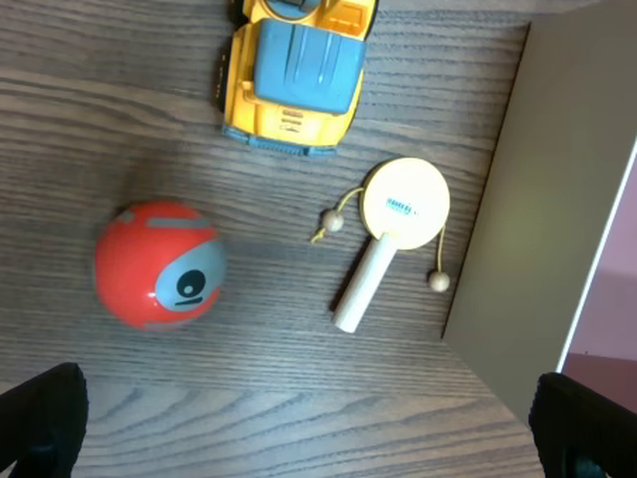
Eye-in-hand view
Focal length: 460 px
(1) Would a sideways shift to the camera's right take the gripper toward or away from the pale yellow disc toy?
Solution: Toward
(2) Reading the image from its left edge, does the pale yellow disc toy come later than the red ball?
Solution: Yes
(3) From the camera's point of view, which way should the gripper move to reach the red ball, right or left?
Solution: Left
